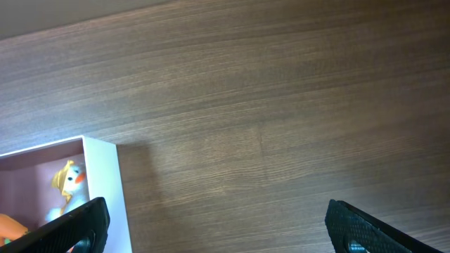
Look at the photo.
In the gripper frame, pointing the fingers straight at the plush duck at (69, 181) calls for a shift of 0.232 metres to the left and 0.146 metres down.
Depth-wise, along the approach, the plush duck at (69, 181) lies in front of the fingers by 0.200 metres.
